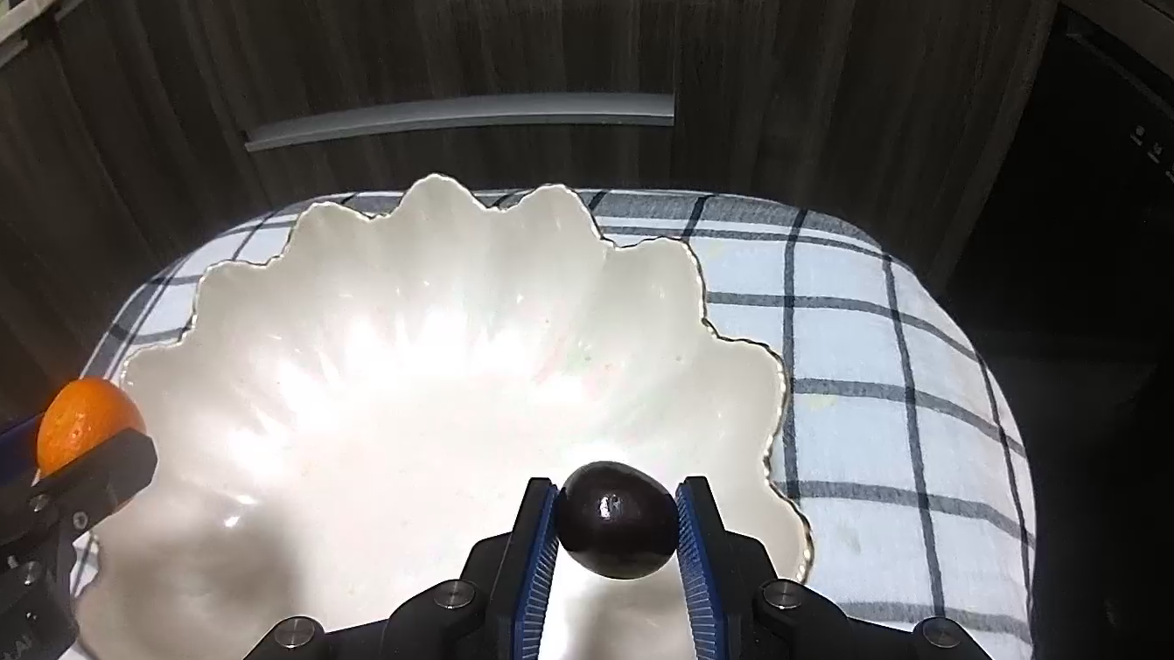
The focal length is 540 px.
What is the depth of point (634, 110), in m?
0.555
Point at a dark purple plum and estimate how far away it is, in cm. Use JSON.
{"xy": [616, 518], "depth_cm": 10.9}
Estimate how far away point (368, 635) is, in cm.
6.7
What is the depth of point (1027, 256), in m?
0.468
